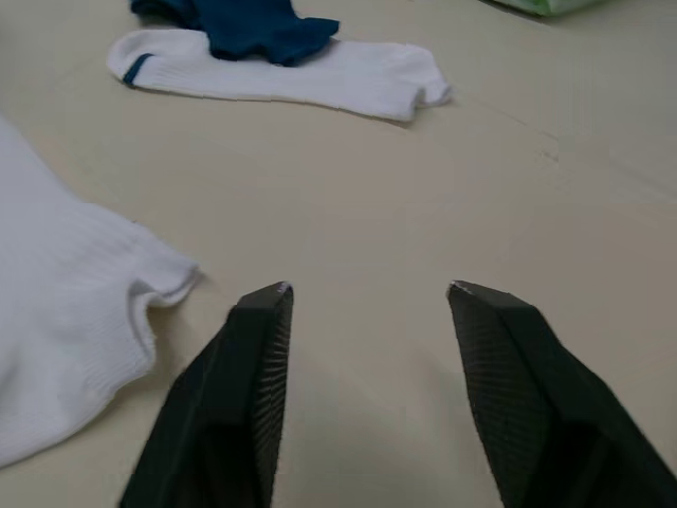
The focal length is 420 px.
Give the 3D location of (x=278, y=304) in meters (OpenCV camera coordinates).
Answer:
(-0.012, 0.010, 0.079)

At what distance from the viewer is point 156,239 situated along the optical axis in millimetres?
167

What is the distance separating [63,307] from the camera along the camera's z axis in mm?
142

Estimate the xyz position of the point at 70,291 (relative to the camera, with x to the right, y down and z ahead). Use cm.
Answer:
(-9.6, 1.4, 14.7)

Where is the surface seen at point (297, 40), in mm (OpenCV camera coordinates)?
(-29, -146, 284)

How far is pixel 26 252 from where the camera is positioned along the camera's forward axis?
15.7 cm

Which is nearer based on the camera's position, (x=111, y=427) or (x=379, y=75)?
(x=111, y=427)

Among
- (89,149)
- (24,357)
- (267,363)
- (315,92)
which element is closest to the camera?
(267,363)

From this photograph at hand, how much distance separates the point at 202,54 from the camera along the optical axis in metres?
0.267

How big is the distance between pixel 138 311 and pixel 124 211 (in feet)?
0.186

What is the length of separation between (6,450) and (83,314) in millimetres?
43

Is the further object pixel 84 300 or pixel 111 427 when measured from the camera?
pixel 84 300

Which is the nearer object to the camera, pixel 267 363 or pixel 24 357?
pixel 267 363

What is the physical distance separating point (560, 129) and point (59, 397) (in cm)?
28.4

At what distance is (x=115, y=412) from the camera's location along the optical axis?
12.3cm

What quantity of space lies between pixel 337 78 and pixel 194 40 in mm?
107

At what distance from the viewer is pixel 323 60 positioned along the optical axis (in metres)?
0.275

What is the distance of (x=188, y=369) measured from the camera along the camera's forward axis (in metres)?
0.070

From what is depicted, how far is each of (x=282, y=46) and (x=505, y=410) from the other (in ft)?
0.905

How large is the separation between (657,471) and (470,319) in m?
0.039

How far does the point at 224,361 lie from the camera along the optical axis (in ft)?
0.210

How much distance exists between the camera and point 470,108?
262 millimetres

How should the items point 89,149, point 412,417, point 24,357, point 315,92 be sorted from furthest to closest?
point 315,92, point 89,149, point 24,357, point 412,417
